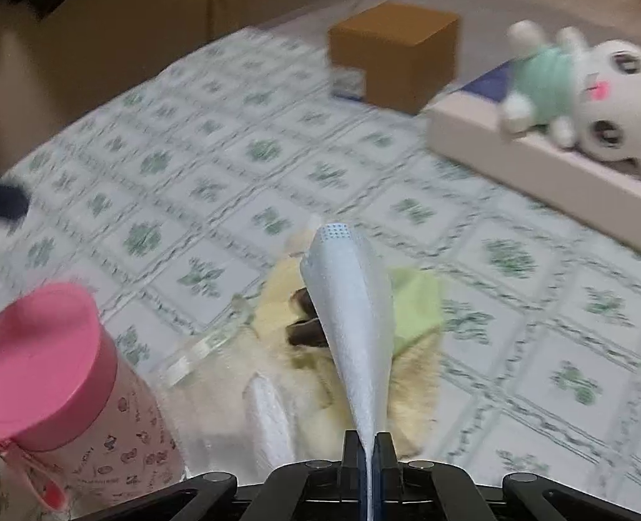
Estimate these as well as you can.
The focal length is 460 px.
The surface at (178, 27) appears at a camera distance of 147.3 centimetres.
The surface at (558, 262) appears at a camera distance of 37.3 centimetres.
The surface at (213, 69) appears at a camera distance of 70.5 centimetres.
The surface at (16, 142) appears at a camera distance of 124.4 centimetres.
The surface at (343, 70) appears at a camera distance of 56.8 centimetres.
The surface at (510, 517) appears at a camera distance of 7.1 centimetres.
